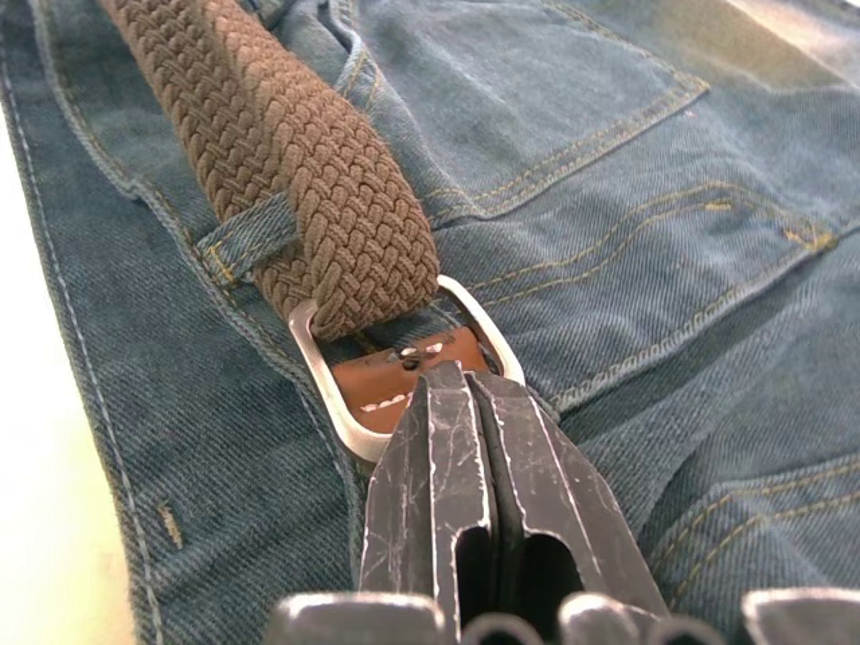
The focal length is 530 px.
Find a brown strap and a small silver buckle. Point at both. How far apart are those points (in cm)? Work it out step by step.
Brown strap: at (264, 128), depth ≈ 11.2 cm
Small silver buckle: at (363, 442), depth ≈ 9.2 cm
Difference across the image ≈ 6.7 cm
Depth difference = 11.2 - 9.2 = 2.0 cm
Total distance = sqrt(difference across the image^2 + depth difference^2) = sqrt(6.7^2 + 2.0^2) = 7.0 cm
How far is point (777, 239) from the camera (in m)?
0.159
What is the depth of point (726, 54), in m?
0.250
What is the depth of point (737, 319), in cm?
13.3
